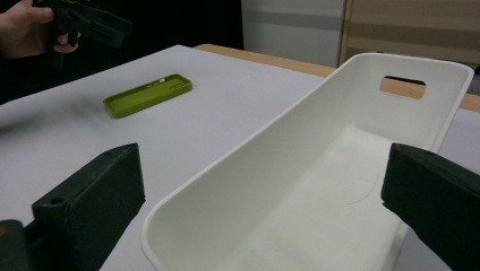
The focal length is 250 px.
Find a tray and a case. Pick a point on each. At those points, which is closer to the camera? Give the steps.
Tray: at (316, 186), depth ≈ 23.9 cm
Case: at (148, 96), depth ≈ 45.3 cm
Depths: 23.9 < 45.3
Answer: tray
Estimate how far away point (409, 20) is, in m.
1.179
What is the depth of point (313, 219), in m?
0.210
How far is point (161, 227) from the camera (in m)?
0.125
